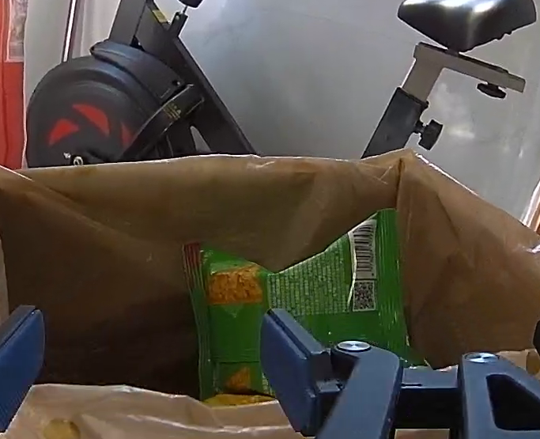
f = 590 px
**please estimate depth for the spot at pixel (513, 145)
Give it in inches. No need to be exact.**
46 inches

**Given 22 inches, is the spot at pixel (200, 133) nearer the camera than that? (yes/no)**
no

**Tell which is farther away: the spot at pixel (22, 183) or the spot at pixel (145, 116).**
the spot at pixel (145, 116)

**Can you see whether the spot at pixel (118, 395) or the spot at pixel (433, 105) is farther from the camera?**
the spot at pixel (433, 105)

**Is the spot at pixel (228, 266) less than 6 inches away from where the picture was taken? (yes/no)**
no

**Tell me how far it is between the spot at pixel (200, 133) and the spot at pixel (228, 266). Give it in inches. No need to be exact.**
35 inches

